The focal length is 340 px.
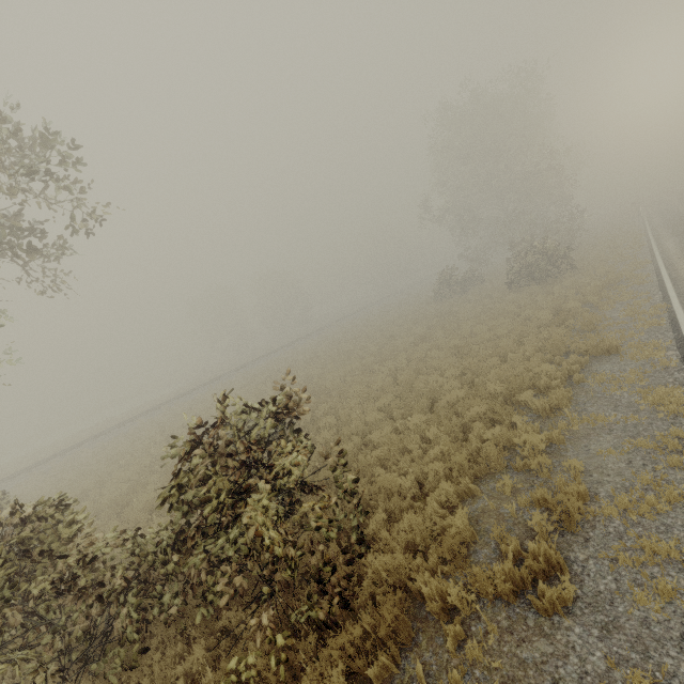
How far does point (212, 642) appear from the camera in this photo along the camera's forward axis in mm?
5617

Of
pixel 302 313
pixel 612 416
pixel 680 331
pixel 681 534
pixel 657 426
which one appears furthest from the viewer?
pixel 302 313

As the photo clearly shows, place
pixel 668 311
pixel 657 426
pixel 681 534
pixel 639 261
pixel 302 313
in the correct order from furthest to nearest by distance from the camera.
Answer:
1. pixel 302 313
2. pixel 639 261
3. pixel 668 311
4. pixel 657 426
5. pixel 681 534

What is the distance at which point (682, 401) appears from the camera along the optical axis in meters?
6.80

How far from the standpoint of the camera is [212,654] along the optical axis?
5551mm

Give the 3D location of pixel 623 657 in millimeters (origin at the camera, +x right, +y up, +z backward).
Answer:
(2946, -3304, -3578)

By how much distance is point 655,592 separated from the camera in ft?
13.1

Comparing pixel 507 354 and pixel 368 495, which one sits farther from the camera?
pixel 507 354

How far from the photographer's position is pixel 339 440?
6.10m

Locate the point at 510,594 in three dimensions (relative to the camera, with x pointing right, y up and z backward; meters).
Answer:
(2.20, -3.31, -4.48)

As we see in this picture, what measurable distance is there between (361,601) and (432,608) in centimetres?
115

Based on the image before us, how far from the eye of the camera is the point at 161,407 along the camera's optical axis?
102ft

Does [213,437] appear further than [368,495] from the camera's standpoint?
No

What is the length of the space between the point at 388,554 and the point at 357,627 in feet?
4.55

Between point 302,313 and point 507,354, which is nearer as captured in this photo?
point 507,354

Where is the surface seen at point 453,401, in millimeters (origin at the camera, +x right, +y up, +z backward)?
(3421, -1817, -10477)

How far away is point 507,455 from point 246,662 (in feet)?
18.2

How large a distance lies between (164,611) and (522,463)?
6.97 meters

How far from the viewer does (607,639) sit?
377 cm

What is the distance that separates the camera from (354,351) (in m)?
24.5

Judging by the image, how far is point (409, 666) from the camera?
4.29m
